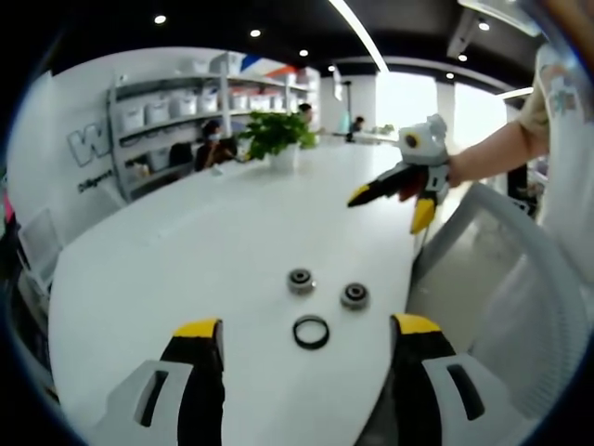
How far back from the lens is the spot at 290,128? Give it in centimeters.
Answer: 77.1 centimeters
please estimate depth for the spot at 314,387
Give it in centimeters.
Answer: 16.3 centimeters
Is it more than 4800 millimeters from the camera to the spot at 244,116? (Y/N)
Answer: N
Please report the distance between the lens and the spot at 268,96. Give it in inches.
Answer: 109.2 inches
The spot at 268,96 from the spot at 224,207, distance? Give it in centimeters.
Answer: 310.3 centimeters
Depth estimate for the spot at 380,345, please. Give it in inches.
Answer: 7.9 inches
